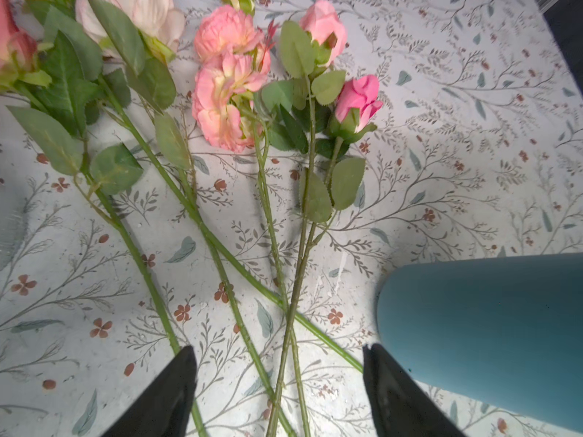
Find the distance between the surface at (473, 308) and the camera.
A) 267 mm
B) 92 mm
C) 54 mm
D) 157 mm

D) 157 mm

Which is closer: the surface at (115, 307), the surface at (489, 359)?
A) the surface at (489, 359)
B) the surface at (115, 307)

A) the surface at (489, 359)

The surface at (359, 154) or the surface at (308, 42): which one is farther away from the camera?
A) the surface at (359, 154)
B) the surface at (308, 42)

A) the surface at (359, 154)

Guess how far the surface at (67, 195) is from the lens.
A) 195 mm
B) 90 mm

A) 195 mm

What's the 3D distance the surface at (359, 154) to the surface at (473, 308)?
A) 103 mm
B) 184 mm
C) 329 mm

B) 184 mm

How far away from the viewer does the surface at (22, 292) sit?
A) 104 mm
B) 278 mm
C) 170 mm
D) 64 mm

C) 170 mm

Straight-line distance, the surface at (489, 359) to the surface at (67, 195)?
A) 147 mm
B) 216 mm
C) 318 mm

C) 318 mm

